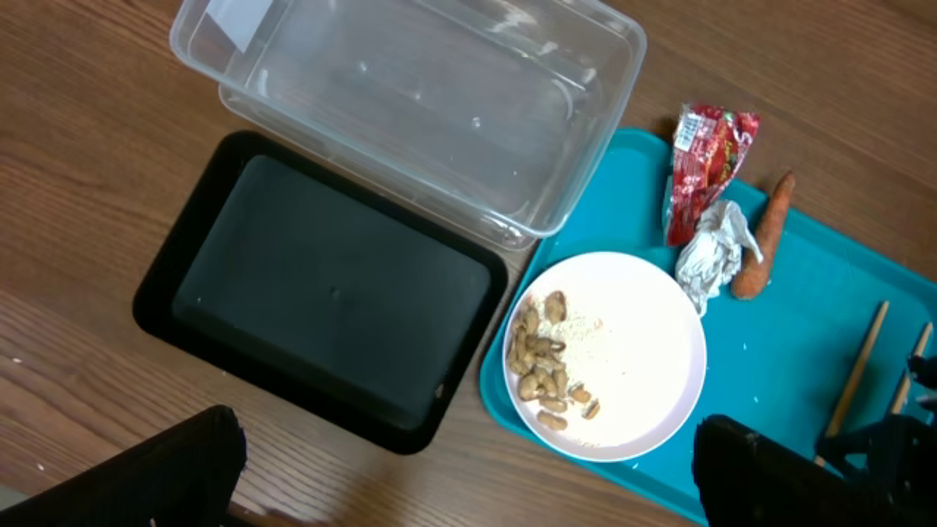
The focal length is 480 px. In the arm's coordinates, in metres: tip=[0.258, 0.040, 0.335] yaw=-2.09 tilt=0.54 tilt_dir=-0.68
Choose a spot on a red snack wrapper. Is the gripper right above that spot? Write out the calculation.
Red snack wrapper: at (713, 138)
Where the gripper would land: (431, 328)
Gap right in the image ≈ 0.247 m
Gap up in the image ≈ 0.174 m
Image right, in the arm's axes = (cos(yaw), sin(yaw)) = (cos(-2.09), sin(-2.09)) = (-0.496, -0.868)
Image up, in the arm's axes = (-sin(yaw), cos(yaw)) = (0.868, -0.496)
Move = gap right × image right + gap up × image up = 0.247 × (-0.496, -0.868) + 0.174 × (0.868, -0.496) = (0.029, -0.301) m
Target = tip + move = (0.258, 0.040) + (0.029, -0.301) = (0.287, -0.261) m
Distance to move = √(0.029² + (-0.301)²) = 0.302 m
Lined up (within 0.02 m)? 0.302 ≥ 0.02, so no
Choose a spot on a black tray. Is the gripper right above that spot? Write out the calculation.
Black tray: at (311, 286)
Where the gripper would land: (431, 328)
Gap right in the image ≈ -0.110 m
Gap up in the image ≈ 0.036 m
Image right, in the arm's axes = (cos(yaw), sin(yaw)) = (cos(-2.09), sin(-2.09)) = (-0.496, -0.868)
Image up, in the arm's axes = (-sin(yaw), cos(yaw)) = (0.868, -0.496)
Move = gap right × image right + gap up × image up = -0.110 × (-0.496, -0.868) + 0.036 × (0.868, -0.496) = (0.086, 0.078) m
Target = tip + move = (0.258, 0.040) + (0.086, 0.078) = (0.344, 0.118) m
Distance to move = √(0.086² + 0.078²) = 0.116 m
Lined up (within 0.02 m)? 0.116 ≥ 0.02, so no
